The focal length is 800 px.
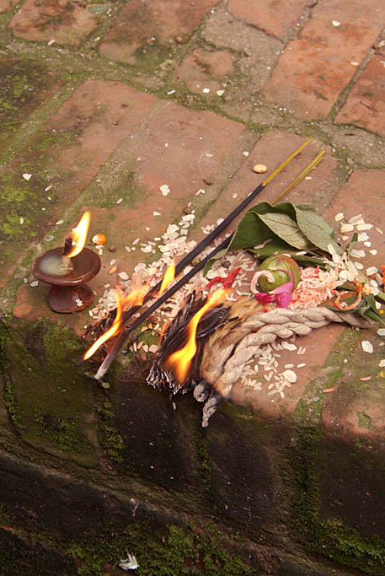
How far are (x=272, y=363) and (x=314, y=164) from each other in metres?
0.89

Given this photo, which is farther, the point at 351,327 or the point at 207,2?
the point at 207,2

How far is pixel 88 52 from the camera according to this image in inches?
130

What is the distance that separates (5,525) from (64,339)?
695 millimetres

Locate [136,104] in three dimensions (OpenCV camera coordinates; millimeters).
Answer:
(-218, -705, 3080)

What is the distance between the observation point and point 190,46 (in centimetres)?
330

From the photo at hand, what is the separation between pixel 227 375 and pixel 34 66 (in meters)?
1.73

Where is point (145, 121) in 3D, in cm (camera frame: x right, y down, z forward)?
(-18, -63, 302)

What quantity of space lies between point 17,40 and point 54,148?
0.73 m

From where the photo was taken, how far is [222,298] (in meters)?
2.40

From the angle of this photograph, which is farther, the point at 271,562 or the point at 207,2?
the point at 207,2

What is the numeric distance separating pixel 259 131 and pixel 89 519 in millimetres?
1523

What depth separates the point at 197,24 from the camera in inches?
133

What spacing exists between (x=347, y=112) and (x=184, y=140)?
2.07 ft

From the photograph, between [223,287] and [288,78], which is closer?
[223,287]

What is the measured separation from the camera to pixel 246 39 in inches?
130

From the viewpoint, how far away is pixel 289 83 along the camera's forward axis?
3.15m

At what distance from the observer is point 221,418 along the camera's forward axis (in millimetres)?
2256

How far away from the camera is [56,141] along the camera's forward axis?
116 inches

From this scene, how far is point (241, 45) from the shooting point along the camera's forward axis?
10.8 feet

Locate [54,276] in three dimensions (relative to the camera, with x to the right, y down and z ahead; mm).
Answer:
(-398, -34, 2285)
